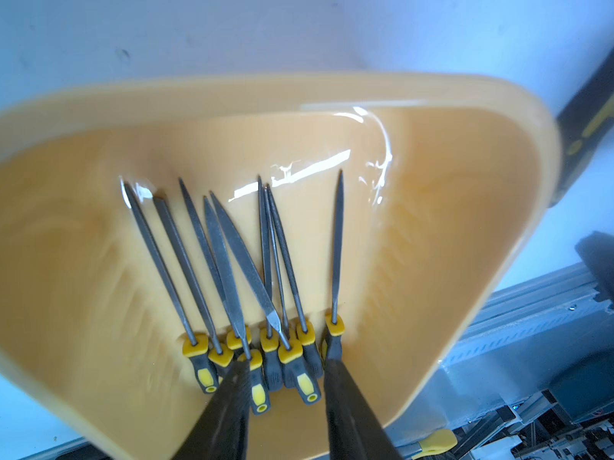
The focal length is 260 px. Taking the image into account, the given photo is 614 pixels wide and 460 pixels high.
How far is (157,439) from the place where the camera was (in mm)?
137

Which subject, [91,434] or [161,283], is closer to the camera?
[91,434]

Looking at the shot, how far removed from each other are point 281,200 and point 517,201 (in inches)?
3.64

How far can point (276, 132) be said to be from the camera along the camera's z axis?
11.2 centimetres

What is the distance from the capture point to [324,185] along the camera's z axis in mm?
135

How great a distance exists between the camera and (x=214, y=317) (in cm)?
16.9

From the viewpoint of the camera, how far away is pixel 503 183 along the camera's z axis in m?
0.089

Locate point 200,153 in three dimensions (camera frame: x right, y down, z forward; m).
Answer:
(-0.046, -0.031, 0.107)

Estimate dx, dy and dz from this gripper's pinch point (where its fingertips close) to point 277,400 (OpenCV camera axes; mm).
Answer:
(-19, 85, 122)

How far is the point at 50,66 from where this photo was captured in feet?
0.259

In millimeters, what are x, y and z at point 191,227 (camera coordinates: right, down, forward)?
(-59, -1, 127)

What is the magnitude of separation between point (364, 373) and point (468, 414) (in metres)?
0.565

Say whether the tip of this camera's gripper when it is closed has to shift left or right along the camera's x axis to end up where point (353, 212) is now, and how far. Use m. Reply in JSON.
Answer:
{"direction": "right", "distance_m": 0.033}

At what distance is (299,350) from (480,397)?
1.757 feet

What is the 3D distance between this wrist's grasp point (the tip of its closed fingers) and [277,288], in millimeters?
78

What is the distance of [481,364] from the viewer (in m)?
0.397

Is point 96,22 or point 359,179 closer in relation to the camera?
point 96,22

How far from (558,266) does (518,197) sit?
0.883 ft

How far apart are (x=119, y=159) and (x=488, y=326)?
0.385 metres

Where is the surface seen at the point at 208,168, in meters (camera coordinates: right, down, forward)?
(-0.044, -0.026, 0.112)

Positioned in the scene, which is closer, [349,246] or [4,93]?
[4,93]

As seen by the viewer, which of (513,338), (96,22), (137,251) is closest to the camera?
(96,22)

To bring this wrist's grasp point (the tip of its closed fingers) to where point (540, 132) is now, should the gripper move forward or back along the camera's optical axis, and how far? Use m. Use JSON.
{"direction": "back", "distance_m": 0.023}

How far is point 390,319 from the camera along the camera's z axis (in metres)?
0.173

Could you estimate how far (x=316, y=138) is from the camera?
118 millimetres

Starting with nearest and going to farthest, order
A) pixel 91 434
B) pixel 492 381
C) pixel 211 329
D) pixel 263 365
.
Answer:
pixel 91 434 → pixel 211 329 → pixel 263 365 → pixel 492 381
